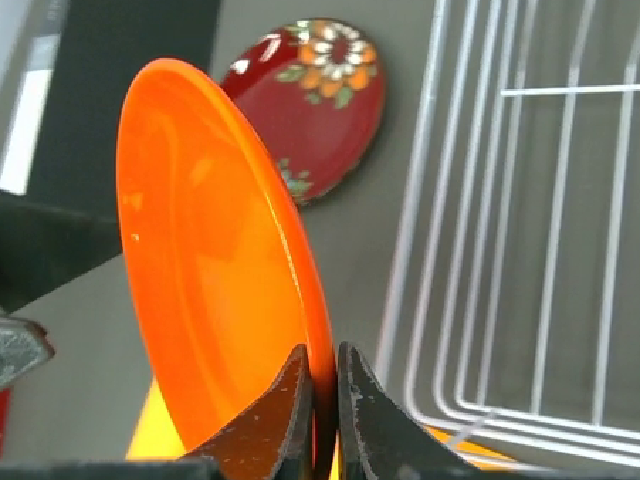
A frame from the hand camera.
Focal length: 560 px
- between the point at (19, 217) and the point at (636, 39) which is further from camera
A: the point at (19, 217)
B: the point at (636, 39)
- B: the point at (636, 39)
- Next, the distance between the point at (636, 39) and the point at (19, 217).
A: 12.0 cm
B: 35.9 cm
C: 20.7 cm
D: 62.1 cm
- B: 35.9 cm
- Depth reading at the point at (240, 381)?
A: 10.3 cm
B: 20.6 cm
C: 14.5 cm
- B: 20.6 cm
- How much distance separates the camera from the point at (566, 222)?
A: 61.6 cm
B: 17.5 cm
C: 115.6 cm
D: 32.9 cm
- D: 32.9 cm
